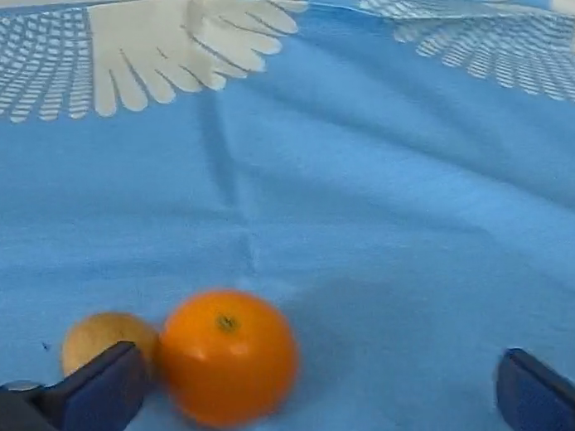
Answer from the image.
**Question:** Is the orange at (x=228, y=357) under 2 cm wide? Reply YES or NO.
**Answer:** NO

**Question:** To bring the orange at (x=228, y=357) to the cloth at (x=413, y=216), should the robot move it toward the left or the right side of the image?
**Answer:** right

**Question:** The orange at (x=228, y=357) is where the cloth at (x=413, y=216) needs to go. Does it have to move closer to the camera or farther from the camera?
**Answer:** closer

